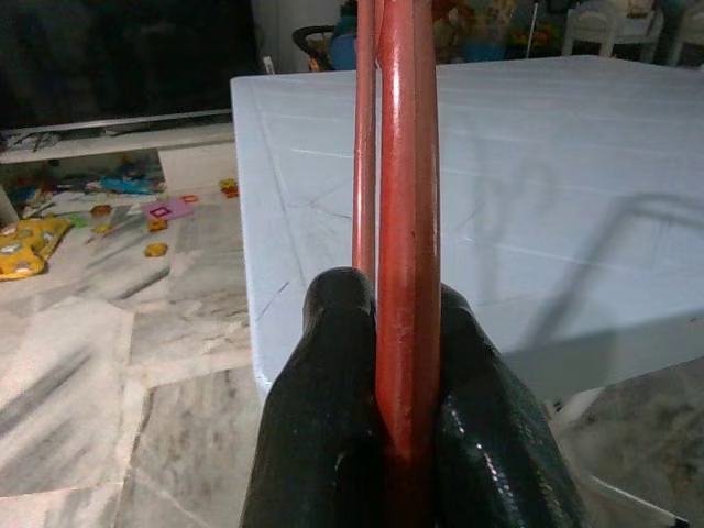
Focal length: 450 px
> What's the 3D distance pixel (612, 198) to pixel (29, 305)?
The distance is about 153 centimeters.
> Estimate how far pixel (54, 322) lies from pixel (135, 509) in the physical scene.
About 67 centimeters, straight-line.
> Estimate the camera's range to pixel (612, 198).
The camera is 31 centimeters from pixel (612, 198).
